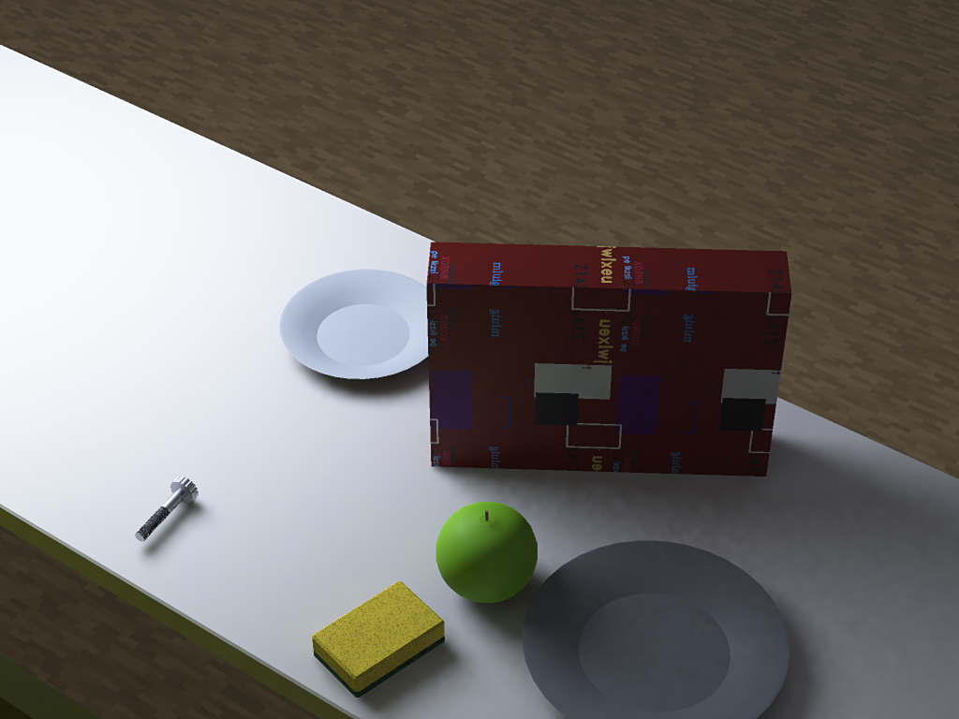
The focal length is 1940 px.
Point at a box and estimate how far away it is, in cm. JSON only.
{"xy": [605, 357], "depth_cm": 158.9}
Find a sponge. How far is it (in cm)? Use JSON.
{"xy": [378, 638], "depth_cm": 151.2}
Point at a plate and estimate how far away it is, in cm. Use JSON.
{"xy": [655, 636], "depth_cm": 154.0}
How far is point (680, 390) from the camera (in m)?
1.611
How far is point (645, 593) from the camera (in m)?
1.573
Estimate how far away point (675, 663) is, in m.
1.520
